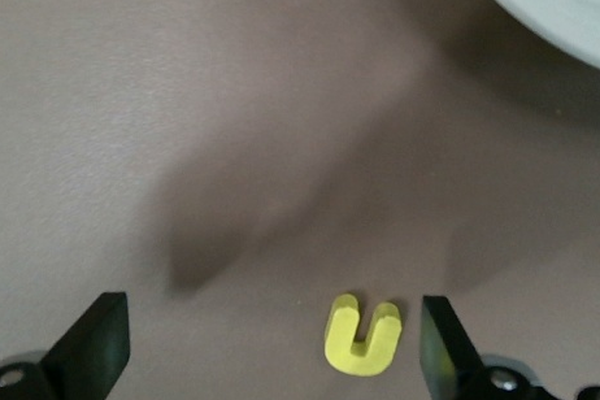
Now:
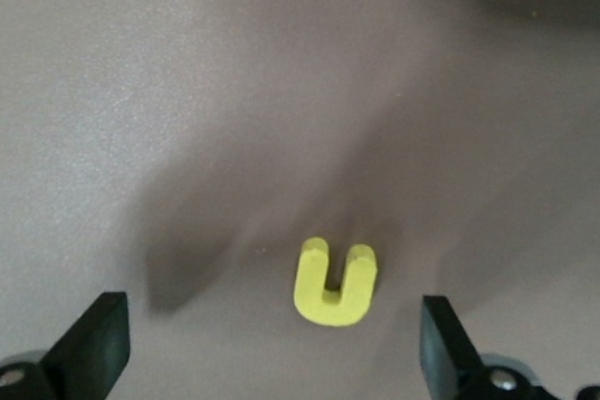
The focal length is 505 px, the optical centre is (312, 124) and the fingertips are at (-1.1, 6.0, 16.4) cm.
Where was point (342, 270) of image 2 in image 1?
[368, 324]
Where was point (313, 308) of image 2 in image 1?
[341, 358]
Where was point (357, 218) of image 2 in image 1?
[385, 278]
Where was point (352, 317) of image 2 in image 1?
[376, 369]
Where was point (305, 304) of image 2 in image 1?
[335, 355]
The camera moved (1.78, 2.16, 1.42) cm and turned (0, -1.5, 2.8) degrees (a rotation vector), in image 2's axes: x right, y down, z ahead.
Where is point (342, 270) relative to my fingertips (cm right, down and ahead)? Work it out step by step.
Match in image 1: (368, 324)
Lens distortion: small
With the camera's turn undone = (368, 324) rotated by (0, 1.5, -2.8) degrees = (391, 321)
Disparity in y = 321 - 270 = 51 px
Pixels from centre = 321 - 124 = 197 px
Depth = (focal length × move down - pixels from centre × move ahead) / disparity = (505 × 2.16 - 197 × 1.42) / 51 = (1090.8 - 279.74) / 51 = 811.06 / 51 = 15.9 cm
Right of the camera = (x - centre x) × depth / focal length = (342 - 312) × 15.9 / 505 = 0.9 cm
Down from the camera = (y - centre y) × depth / focal length = (270 - 124) × 15.9 / 505 = 4.6 cm
Offset = (right, down, depth) - fingertips = (0.9, 4.6, 15.9) - (-1.1, 6.0, 16.4) = (2.0, -1.4, -0.5) cm
Between the fingers? maybe
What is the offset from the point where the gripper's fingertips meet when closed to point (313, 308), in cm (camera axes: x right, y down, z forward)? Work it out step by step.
Match in image 1: (341, 358)
Lens distortion: small
With the camera's turn undone = (341, 358) rotated by (0, 1.5, -2.8) degrees = (366, 356)
Disparity in x = 366 - 313 = 53 px
Pixels from centre = 366 - 312 = 54 px
Depth = (focal length × move right - pixels from centre × move ahead) / disparity = (505 × 1.78 - 54 × 1.42) / 53 = (898.9 - 76.68) / 53 = 822.22 / 53 = 15.5 cm
Right of the camera = (x - centre x) × depth / focal length = (313 - 312) × 15.5 / 505 = 0.0 cm
Down from the camera = (y - centre y) × depth / focal length = (308 - 124) × 15.5 / 505 = 5.6 cm
Offset = (right, down, depth) - fingertips = (0.0, 5.6, 15.5) - (-1.1, 6.0, 16.4) = (1.1, -0.4, -0.9) cm
Between the fingers? yes
